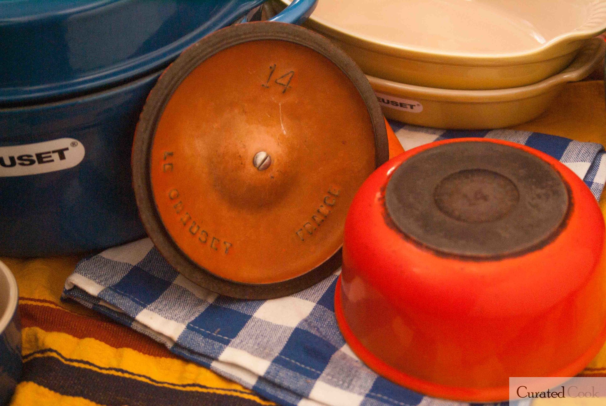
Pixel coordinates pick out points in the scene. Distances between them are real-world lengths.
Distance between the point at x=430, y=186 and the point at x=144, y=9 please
16.5 cm
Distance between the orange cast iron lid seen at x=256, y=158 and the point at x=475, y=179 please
11.7 cm
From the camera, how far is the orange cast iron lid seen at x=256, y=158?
48.1 cm
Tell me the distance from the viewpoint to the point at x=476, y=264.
40.7 cm
